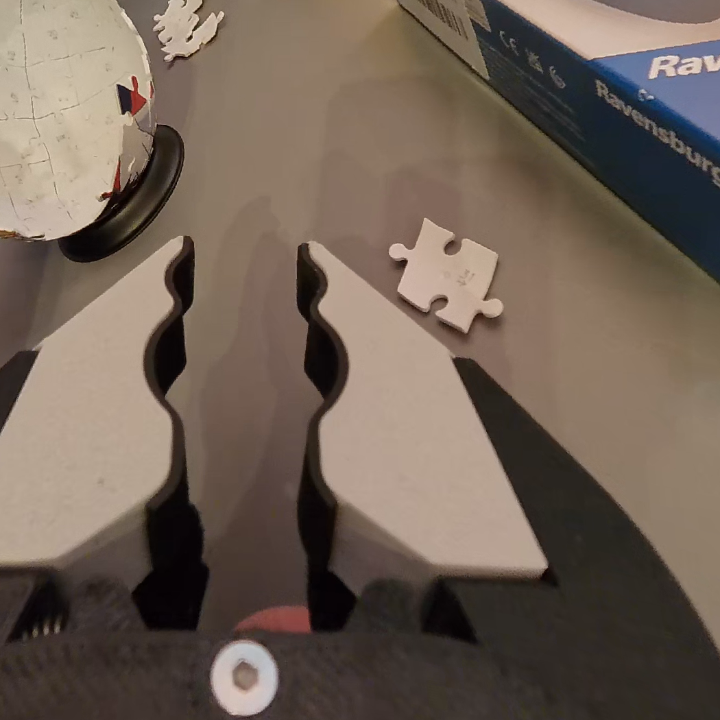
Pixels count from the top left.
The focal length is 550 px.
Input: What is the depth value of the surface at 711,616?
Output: 5.1 in, roughly.
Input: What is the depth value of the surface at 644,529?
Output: 5.4 in, roughly.
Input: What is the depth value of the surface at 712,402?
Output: 5.6 in, roughly.
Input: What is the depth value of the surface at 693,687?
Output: 2.6 in, roughly.
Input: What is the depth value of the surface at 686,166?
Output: 4.9 in, roughly.
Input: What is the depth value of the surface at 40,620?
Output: 2.3 in, roughly.
